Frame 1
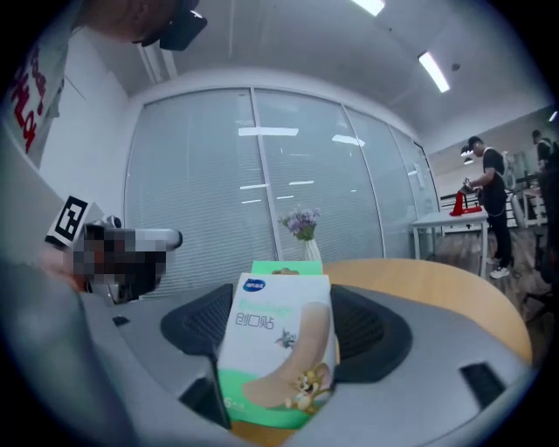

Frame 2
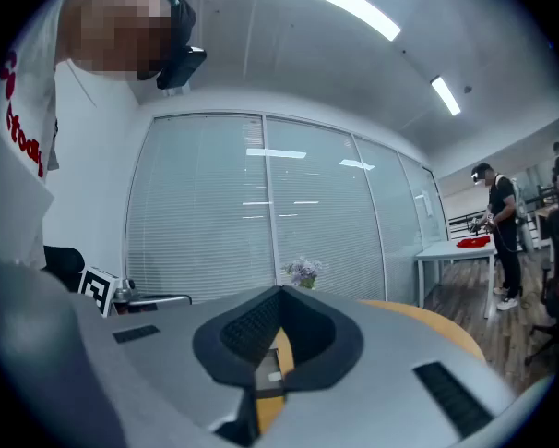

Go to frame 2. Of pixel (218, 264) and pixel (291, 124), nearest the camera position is pixel (218, 264).
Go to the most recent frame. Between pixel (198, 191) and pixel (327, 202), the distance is 1.023 m.
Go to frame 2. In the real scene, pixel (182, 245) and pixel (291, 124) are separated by 1.444 m, point to point.
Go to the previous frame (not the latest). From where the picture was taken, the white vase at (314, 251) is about 0.500 m away.
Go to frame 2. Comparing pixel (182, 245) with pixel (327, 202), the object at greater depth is pixel (327, 202).
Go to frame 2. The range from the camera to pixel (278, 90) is 1.284 m.
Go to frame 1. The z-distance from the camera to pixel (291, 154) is 0.970 m.
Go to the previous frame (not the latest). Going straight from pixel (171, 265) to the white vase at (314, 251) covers 0.885 m.
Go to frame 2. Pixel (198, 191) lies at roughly 0.906 m from the camera.
